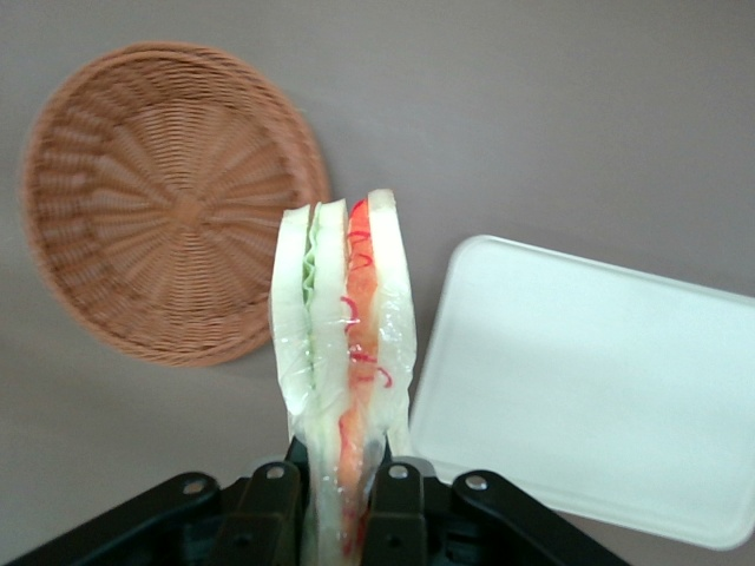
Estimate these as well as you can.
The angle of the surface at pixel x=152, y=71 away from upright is 30°.
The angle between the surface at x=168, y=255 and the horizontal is 1°.
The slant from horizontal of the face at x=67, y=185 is 53°.
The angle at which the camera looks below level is 81°.
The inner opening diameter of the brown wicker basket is 269 mm.
